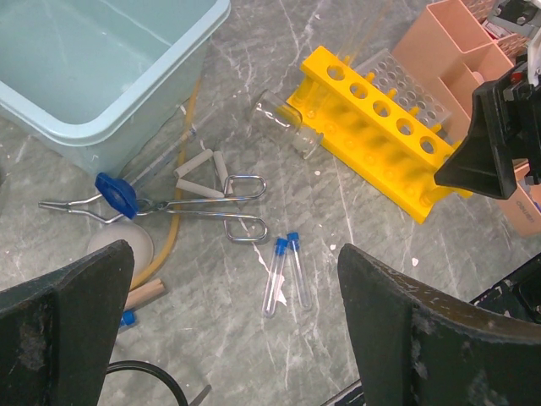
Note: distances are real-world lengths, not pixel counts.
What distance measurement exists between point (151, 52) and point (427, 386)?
1.516ft

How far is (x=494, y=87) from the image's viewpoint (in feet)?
0.94

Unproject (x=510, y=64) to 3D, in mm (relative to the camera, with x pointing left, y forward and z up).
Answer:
(-313, 491, 180)

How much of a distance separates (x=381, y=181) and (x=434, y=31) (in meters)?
0.22

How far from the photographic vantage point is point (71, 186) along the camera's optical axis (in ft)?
1.24

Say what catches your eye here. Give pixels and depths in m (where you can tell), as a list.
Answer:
- wooden stick (145, 294): 0.350 m
- teal tub (137, 145)
- tan hose (166, 250): 0.377 m

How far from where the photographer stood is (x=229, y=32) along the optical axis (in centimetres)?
50.6

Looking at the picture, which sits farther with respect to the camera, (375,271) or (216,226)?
(216,226)

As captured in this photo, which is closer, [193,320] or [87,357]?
[87,357]

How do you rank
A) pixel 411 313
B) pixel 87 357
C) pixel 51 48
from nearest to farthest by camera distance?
pixel 411 313
pixel 87 357
pixel 51 48

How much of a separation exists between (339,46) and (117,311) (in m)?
0.53

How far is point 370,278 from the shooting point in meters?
0.11

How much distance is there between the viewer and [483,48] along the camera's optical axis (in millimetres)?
496

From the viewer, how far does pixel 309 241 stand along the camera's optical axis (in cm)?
42.6

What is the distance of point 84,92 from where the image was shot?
0.41m

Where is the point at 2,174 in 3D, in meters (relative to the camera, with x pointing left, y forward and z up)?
(0.280, 0.363, 0.030)

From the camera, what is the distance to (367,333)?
11.3 cm

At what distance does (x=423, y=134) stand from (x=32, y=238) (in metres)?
0.42
